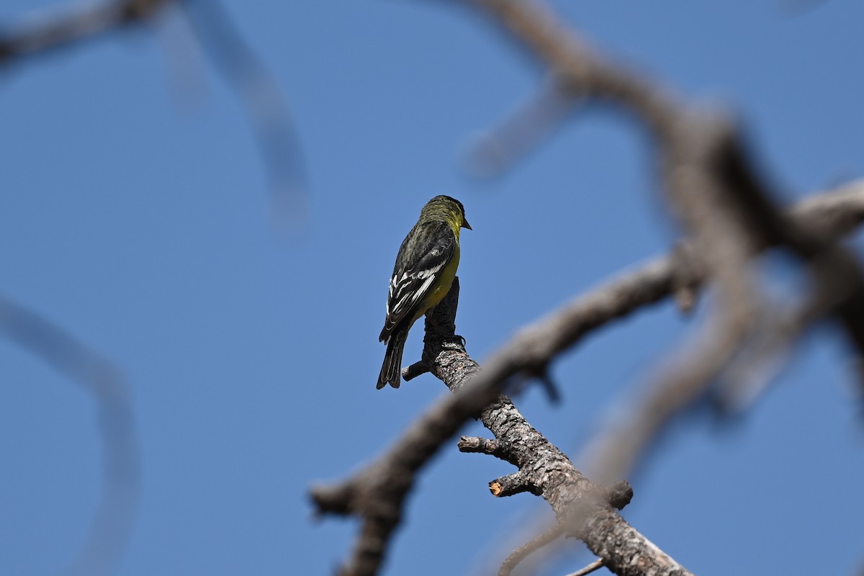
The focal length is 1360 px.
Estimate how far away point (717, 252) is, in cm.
28.8
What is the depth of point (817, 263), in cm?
29.4
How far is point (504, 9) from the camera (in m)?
0.30
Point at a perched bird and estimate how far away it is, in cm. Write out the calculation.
Position in the image: (420, 277)
Opposite edges: (379, 388), (451, 198)
Span in pixels = √((451 - 379)² + (388 - 198)²) = 203 px
Real span ≈ 10.0 cm
Depth = focal length × real span / span in pixels = 1360 × 10.0 / 203 = 67.0 cm
